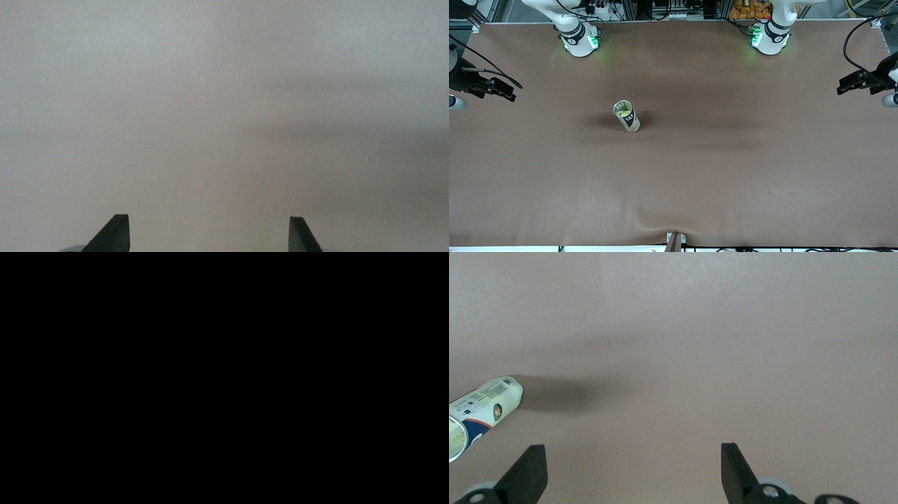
Q: What is the forward (approach-axis) distance from the jaw tips to the can at pixel 464,419?
A: Around 0.250 m
Q: Please report the left/right offset of the can at pixel 464,419 from the gripper.
A: 0.257 m left
